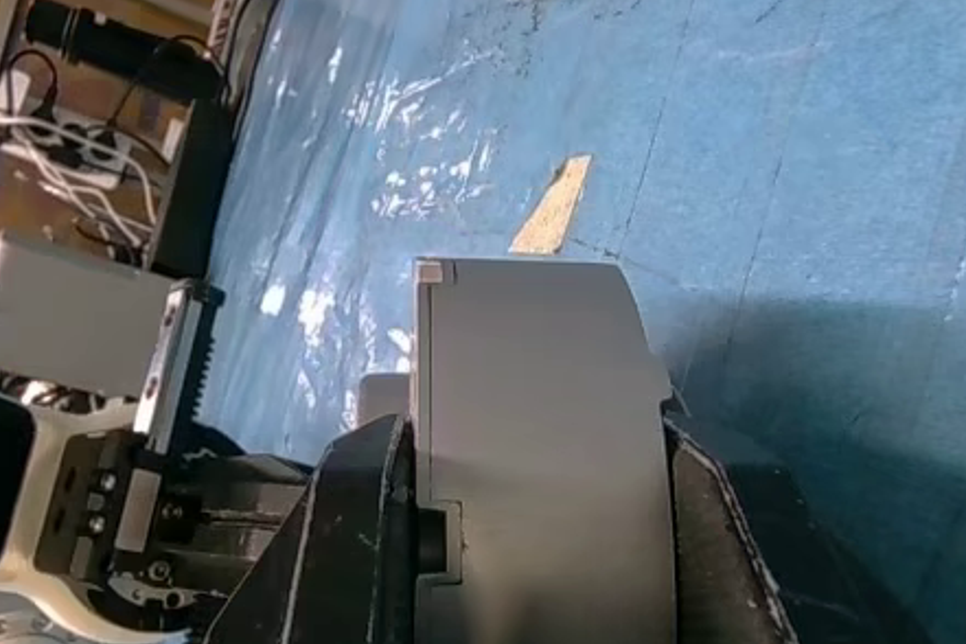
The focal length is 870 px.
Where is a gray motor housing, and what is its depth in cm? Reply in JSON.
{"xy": [535, 561], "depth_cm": 8.0}
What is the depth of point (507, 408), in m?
0.089
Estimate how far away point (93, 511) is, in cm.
19.7
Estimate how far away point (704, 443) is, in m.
0.081
